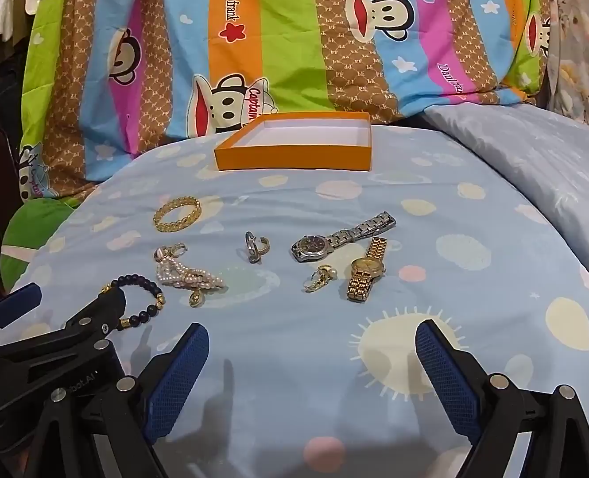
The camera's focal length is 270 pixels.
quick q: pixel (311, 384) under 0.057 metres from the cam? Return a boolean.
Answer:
False
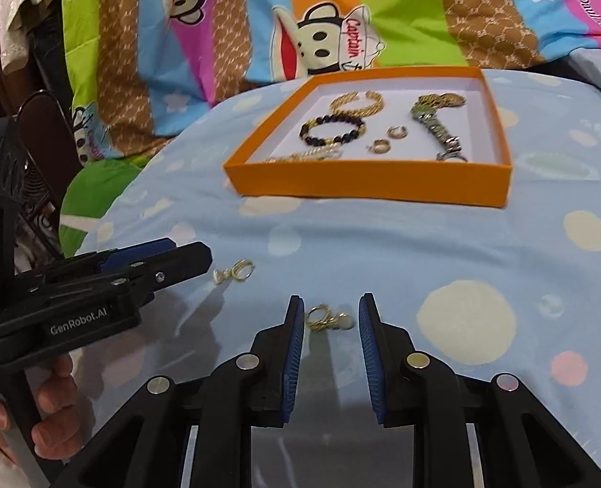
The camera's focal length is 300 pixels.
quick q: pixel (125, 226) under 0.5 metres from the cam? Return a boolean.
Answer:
True
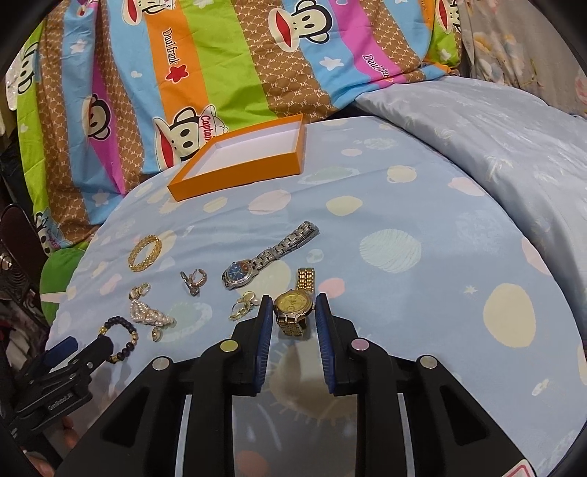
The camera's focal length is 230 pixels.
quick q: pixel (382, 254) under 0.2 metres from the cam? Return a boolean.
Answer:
True
